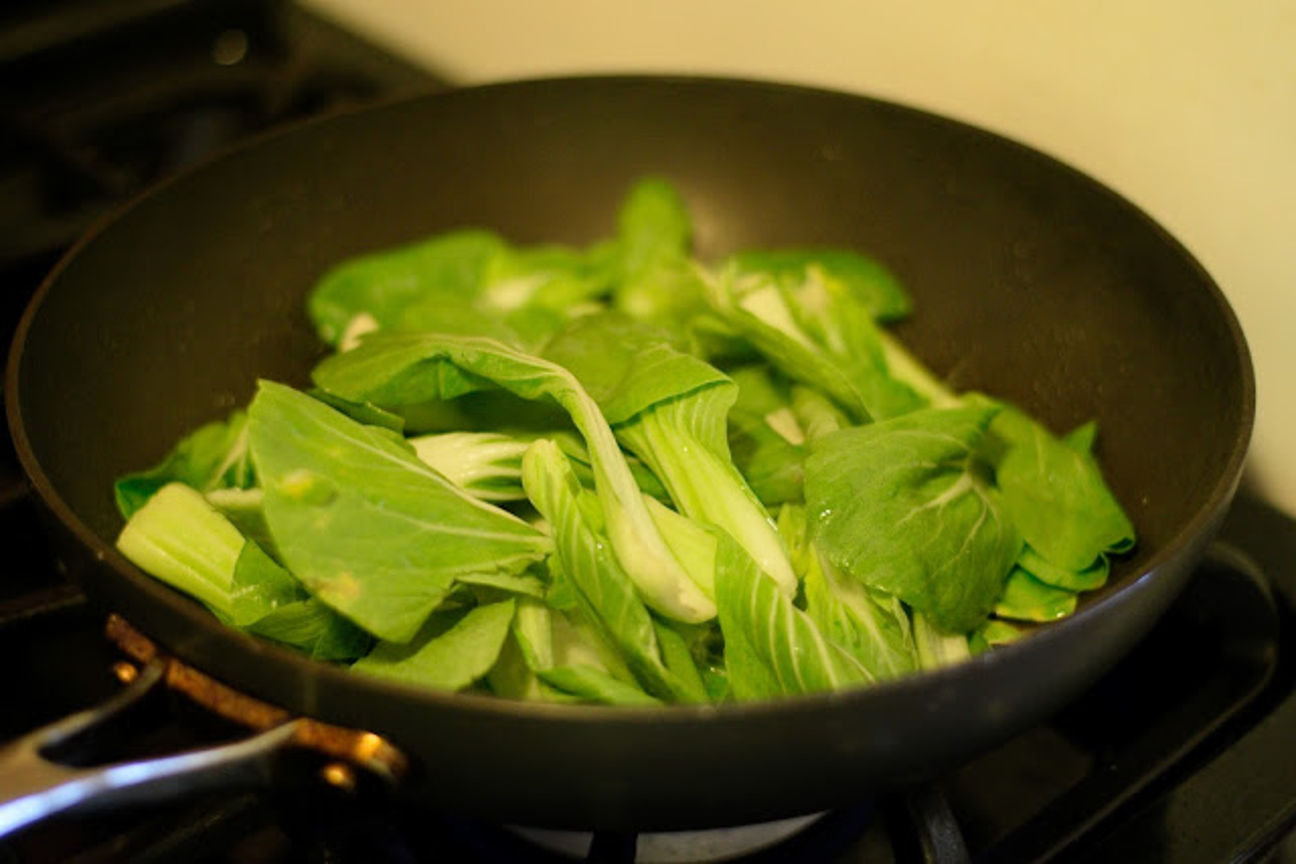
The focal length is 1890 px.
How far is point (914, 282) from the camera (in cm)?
51.1
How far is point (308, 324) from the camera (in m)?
0.513
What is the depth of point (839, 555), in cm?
39.9
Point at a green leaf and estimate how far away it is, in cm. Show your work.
Position in the image: (537, 383)
Endpoints: (379, 334), (711, 606)
Size in the image = √((711 − 379)² + (606 − 334)²) = 429 px
Physical size ≈ 9.5 cm
Distance from the camera = focal length × physical size ÷ size in the image = 1890 × 9.5 ÷ 429 = 41.9 cm
